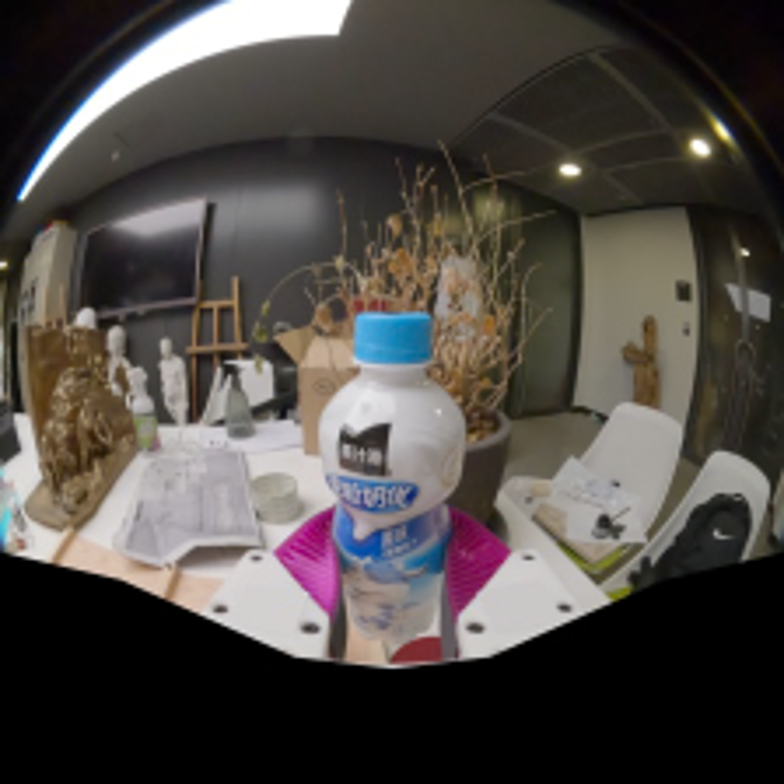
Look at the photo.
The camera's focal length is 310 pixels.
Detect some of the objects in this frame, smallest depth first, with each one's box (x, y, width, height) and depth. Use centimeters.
brown cardboard box: [276, 326, 81, 129], 65.6 cm
white chair: [203, 360, 70, 67], 160.7 cm
white figurine: [158, 336, 31, 91], 179.4 cm
wooden easel: [186, 276, 62, 144], 207.1 cm

